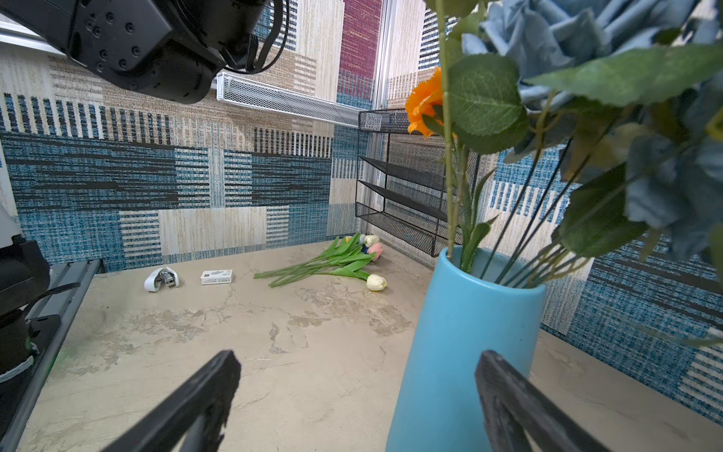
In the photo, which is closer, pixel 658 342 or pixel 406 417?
pixel 406 417

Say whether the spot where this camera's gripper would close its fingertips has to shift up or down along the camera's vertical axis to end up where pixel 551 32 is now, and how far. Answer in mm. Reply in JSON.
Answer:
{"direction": "up", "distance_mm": 127}

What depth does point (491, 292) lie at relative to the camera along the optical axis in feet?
0.514

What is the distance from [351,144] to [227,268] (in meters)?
0.527

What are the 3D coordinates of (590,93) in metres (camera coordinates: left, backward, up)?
(-0.073, -0.080, 0.038)

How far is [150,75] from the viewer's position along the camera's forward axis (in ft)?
0.604

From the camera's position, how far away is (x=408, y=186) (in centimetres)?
79.8

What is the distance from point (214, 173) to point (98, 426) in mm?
519

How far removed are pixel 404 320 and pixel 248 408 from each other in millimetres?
284

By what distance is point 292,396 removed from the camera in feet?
1.032

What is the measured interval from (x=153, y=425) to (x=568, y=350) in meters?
0.597

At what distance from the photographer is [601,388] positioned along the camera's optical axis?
14.87 inches

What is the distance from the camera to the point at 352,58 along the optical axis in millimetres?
791

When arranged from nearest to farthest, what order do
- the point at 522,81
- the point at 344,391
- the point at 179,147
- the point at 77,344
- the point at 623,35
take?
the point at 623,35 → the point at 522,81 → the point at 344,391 → the point at 77,344 → the point at 179,147

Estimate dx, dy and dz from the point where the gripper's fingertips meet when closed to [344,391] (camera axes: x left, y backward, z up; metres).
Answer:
(0.016, -0.235, -0.154)

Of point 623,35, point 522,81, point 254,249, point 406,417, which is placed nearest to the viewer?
point 623,35

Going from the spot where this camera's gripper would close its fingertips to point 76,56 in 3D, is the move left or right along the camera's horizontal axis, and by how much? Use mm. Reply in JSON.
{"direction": "left", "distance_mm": 194}

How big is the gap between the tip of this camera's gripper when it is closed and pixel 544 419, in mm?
57

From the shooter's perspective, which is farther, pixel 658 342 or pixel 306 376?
pixel 658 342

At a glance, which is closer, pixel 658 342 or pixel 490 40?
pixel 490 40

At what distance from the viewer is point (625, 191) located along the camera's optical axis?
0.426ft

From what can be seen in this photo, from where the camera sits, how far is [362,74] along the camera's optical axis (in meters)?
0.824

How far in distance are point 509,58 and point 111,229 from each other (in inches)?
30.66

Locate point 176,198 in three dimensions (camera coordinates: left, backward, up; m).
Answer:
(0.446, -0.629, 0.056)

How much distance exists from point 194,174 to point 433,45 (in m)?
0.703

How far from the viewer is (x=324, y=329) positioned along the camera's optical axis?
43.5cm

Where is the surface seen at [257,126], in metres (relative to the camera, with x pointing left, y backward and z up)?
(0.272, -0.688, 0.244)
